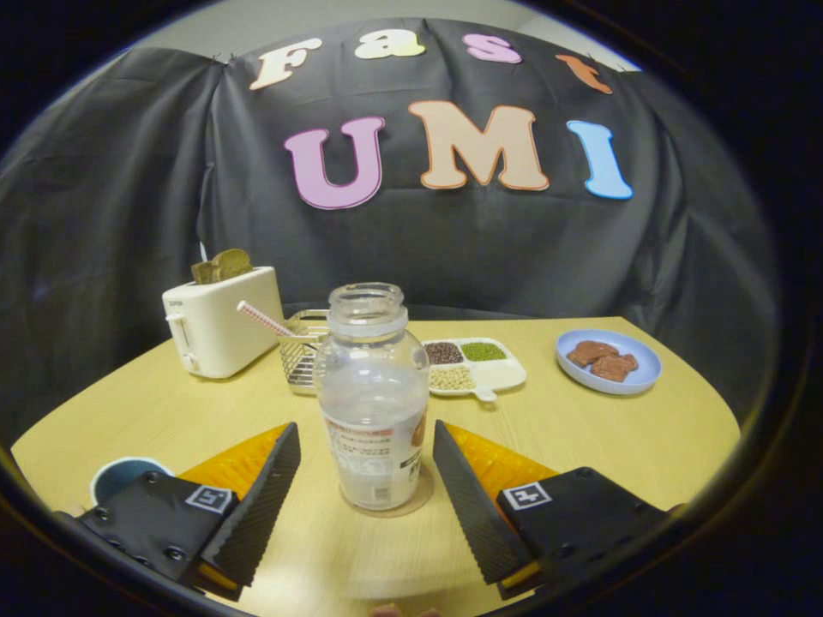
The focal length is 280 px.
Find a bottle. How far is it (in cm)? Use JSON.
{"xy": [374, 403], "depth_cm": 12.1}
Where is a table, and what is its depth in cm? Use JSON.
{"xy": [590, 437], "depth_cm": 20.0}
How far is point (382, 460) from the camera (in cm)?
13.4
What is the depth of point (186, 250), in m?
0.775
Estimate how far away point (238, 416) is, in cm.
30.4
